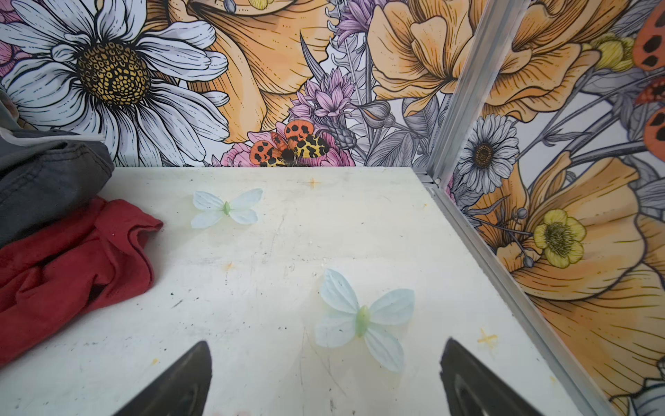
**Picture-wise, does getting the red garment at (79, 266) to the grey garment at (52, 175) require moving it down or up?**
up

**Is the gripper positioned left of the grey garment at (52, 175)?**
no

**Which sideways move, left or right, lines the gripper up with the red garment at (79, 266)?**
left

